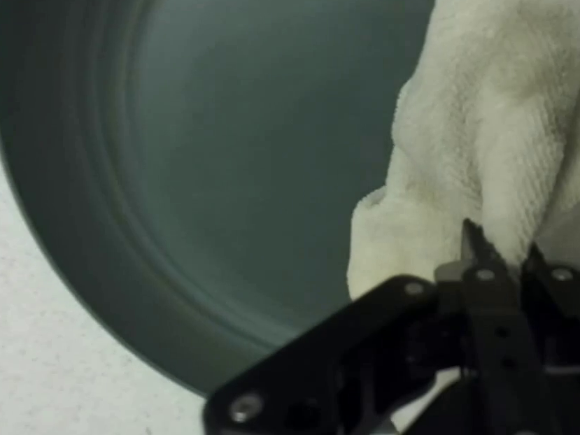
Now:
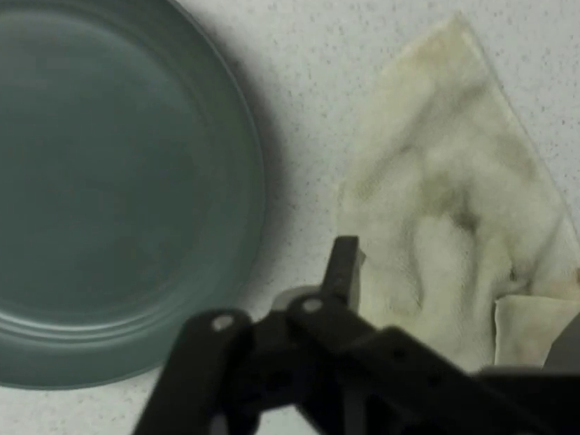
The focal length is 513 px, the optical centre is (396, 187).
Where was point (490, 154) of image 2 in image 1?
out of view
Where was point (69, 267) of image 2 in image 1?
[331, 251]
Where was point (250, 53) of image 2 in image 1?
out of view
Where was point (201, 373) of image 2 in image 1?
on the gripper
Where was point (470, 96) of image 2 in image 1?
out of view
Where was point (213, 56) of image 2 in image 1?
out of view
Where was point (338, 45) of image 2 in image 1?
out of view
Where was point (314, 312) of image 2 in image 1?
on the gripper
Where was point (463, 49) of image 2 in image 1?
out of view
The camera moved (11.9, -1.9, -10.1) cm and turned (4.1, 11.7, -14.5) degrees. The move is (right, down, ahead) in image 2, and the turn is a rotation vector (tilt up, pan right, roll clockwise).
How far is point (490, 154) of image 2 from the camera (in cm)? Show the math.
Match in image 1: out of view, so can't triangulate
Depth ≈ 32.3 cm
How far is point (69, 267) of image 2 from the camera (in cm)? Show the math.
Match in image 1: (331, 251)
Lens distortion: small
Without the rotation = (331, 251) rotated by (-4.1, -11.7, 14.5) degrees = (200, 259)
Disparity in x = 200 - 69 = 131 px
Pixels from centre = 200 - 396 = -196 px
Depth = (focal length * move right - pixels from centre * move ahead) / disparity = (513 * 11.9 - (-196) * (-10.1)) / 131 = (6104.7 - 1979.6) / 131 = 4125.1 / 131 = 31.5 cm
